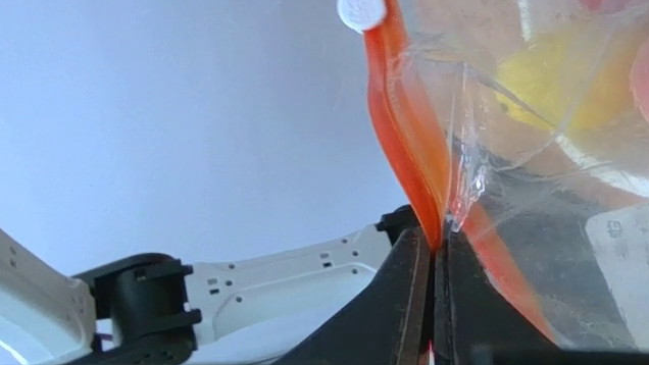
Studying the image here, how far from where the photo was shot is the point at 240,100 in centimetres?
91.8

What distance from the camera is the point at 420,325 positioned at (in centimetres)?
8.8

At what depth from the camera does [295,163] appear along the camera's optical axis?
37.89 inches

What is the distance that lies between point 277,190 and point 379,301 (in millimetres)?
874

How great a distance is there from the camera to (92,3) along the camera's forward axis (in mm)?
847

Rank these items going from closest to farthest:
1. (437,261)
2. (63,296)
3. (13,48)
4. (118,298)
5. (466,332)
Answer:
1. (466,332)
2. (437,261)
3. (63,296)
4. (118,298)
5. (13,48)

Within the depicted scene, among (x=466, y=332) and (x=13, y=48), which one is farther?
(x=13, y=48)

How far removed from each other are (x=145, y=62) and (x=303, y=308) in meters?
0.413

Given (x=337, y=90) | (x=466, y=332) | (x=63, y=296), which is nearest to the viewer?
(x=466, y=332)

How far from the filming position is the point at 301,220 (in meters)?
0.994

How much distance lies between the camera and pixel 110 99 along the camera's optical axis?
2.911 feet

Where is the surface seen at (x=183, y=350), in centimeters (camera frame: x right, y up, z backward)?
(-11.8, -14.5, -60.0)

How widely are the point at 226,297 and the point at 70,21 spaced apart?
0.435 meters

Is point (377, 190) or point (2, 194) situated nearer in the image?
point (2, 194)

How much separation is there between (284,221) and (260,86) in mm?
203

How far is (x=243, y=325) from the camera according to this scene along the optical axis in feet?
2.074

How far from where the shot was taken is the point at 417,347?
8.0 centimetres

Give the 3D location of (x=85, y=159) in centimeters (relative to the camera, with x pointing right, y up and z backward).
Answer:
(-30.2, 3.1, -90.5)

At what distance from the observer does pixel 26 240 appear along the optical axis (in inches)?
36.52

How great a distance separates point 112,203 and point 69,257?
94 millimetres

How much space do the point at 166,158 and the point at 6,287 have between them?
0.450 metres

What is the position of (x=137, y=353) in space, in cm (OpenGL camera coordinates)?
(-15.2, -14.2, -58.6)
